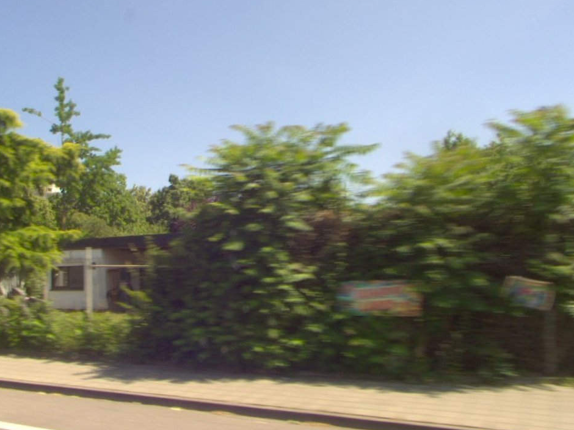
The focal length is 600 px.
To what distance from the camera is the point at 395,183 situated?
9679 millimetres

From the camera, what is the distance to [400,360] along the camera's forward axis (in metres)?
9.39

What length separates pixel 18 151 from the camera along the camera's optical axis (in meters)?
13.7

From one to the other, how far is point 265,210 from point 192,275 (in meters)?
1.84

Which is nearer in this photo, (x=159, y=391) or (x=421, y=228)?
(x=159, y=391)

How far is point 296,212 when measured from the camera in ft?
33.4

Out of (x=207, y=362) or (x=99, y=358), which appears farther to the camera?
(x=99, y=358)

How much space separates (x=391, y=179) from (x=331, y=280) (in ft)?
6.97

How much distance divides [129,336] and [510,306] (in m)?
6.25

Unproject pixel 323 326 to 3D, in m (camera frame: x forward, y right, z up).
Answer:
(9.35, 0.55, -1.64)

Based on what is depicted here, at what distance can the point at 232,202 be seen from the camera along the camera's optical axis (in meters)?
9.63

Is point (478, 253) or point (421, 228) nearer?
point (421, 228)

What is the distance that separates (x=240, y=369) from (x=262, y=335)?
0.66 meters

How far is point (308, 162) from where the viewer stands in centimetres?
1033

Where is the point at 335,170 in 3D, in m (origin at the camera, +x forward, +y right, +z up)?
(9.74, 0.71, 0.65)

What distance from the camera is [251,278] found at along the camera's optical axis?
9.43m

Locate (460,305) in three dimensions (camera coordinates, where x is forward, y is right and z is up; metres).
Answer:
(9.14, 2.46, -1.28)

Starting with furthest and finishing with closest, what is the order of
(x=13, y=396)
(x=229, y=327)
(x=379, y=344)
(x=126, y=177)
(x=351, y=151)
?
(x=126, y=177)
(x=351, y=151)
(x=229, y=327)
(x=379, y=344)
(x=13, y=396)

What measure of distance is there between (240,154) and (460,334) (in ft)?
14.5

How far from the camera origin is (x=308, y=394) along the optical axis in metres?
8.11

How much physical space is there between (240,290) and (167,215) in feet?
128

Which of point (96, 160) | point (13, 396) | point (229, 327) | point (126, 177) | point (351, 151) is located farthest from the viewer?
point (126, 177)

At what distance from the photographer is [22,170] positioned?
14140mm
